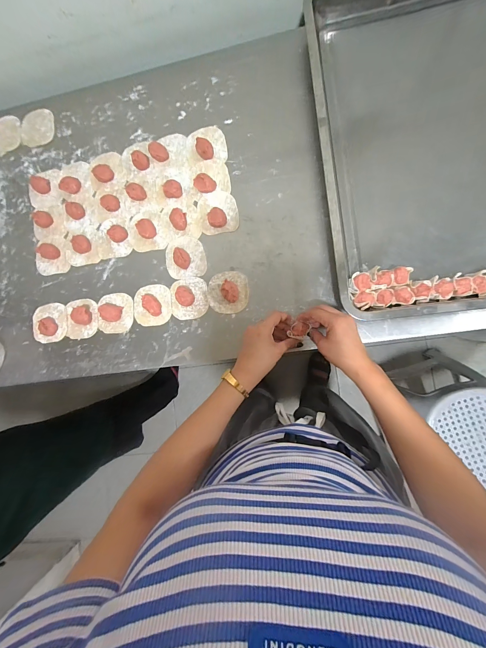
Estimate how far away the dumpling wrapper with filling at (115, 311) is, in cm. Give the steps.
Edges: (115, 293), (115, 334)
True size ~ 8.0 cm
Apparent size = 334 - 293 = 41 px
Focal length ~ 270 px
Depth = focal length * true size / apparent size = 270 * 8.0 / 41 = 52.7 cm
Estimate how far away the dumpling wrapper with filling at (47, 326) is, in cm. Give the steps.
Edges: (49, 303), (49, 343)
True size ~ 8.0 cm
Apparent size = 343 - 303 = 40 px
Depth = focal length * true size / apparent size = 270 * 8.0 / 40 = 54.0 cm
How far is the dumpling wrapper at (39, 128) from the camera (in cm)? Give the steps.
Edges: (37, 109), (37, 147)
True size ~ 8.2 cm
Apparent size = 147 - 109 = 38 px
Depth = focal length * true size / apparent size = 270 * 8.2 / 38 = 58.3 cm
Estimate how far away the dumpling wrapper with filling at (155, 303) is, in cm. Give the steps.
Edges: (152, 284), (152, 326)
True size ~ 8.0 cm
Apparent size = 326 - 284 = 42 px
Depth = focal length * true size / apparent size = 270 * 8.0 / 42 = 51.4 cm
